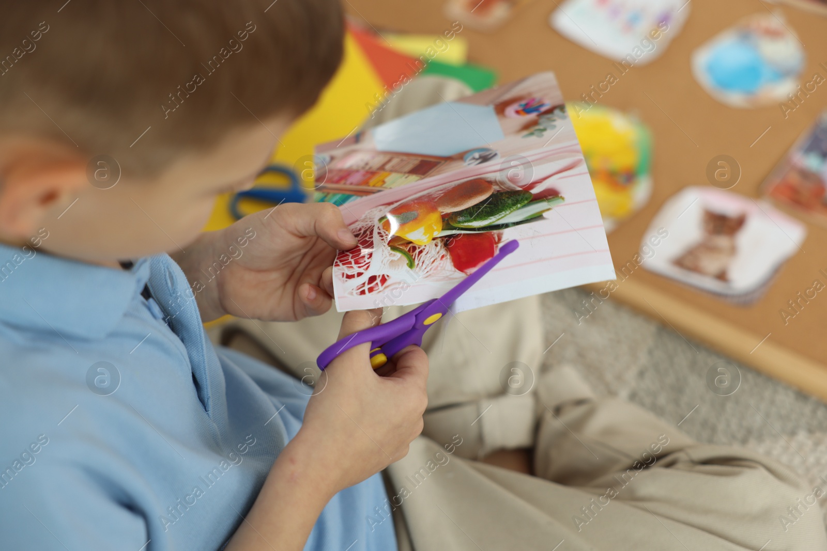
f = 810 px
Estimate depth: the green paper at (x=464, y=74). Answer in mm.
Around 791 millimeters
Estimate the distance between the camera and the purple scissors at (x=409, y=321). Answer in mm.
Around 403 millimeters
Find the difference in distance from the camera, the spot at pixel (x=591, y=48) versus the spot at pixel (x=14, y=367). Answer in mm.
Around 508 millimeters
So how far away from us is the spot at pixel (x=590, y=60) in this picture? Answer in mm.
Around 831 millimeters
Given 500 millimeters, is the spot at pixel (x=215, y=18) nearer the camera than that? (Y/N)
Y
